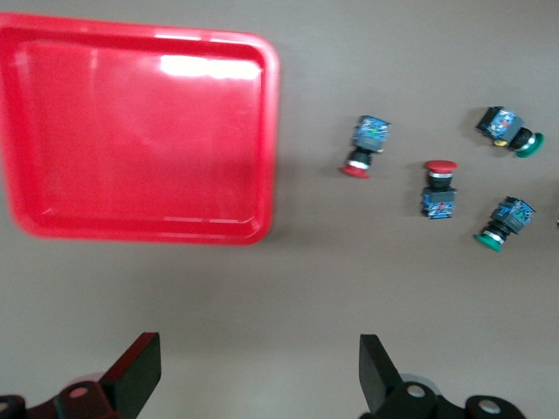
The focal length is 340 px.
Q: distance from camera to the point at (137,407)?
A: 12.8 centimetres
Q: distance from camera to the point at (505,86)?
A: 44.8 centimetres
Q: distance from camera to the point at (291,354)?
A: 55.4 centimetres
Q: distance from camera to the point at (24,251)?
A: 47.4 centimetres
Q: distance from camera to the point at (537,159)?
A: 48.2 centimetres
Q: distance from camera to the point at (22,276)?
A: 48.4 centimetres
